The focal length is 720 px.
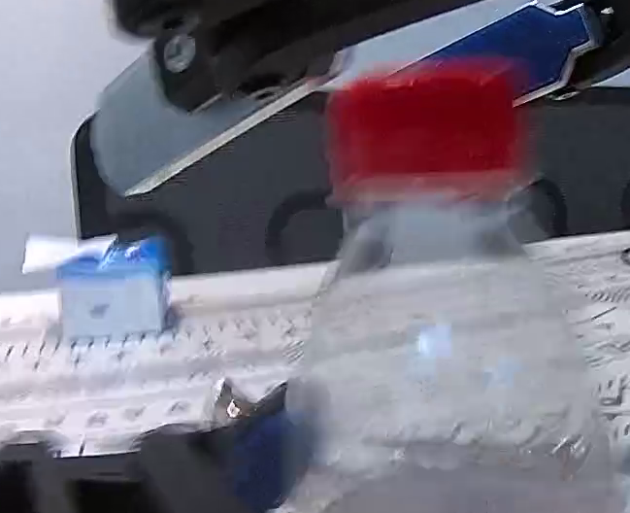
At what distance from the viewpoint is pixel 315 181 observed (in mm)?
1086

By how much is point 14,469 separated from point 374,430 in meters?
0.056

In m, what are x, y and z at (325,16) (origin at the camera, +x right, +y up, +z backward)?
(0.000, 0.028, -0.082)

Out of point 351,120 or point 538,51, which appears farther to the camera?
point 538,51

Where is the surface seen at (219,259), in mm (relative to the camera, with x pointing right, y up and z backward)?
(-143, -6, -1077)

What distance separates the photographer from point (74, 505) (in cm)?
9.0

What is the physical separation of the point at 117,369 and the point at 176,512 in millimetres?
518

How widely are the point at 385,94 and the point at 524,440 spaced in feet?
0.206

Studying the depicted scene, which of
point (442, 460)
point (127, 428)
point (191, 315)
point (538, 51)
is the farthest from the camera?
point (191, 315)

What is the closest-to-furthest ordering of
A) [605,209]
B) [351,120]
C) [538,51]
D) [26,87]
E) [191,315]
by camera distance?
[351,120] → [538,51] → [191,315] → [605,209] → [26,87]

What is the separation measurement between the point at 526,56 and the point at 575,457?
9.2 centimetres

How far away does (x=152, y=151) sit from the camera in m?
0.111

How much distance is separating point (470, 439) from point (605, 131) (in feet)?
4.129

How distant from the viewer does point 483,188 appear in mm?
120

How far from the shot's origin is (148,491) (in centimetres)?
9.3

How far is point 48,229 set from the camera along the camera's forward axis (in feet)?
5.510

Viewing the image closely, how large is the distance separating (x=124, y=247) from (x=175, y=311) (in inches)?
3.48

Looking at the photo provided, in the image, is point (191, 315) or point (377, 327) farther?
point (191, 315)

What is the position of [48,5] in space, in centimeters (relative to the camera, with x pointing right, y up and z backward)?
(-68.1, 58.5, -160.9)

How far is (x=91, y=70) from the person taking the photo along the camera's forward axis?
1649 millimetres

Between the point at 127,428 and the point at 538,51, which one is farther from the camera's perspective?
the point at 127,428

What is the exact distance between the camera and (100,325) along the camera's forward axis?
2.235 feet

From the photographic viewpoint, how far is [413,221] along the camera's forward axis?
0.123 meters
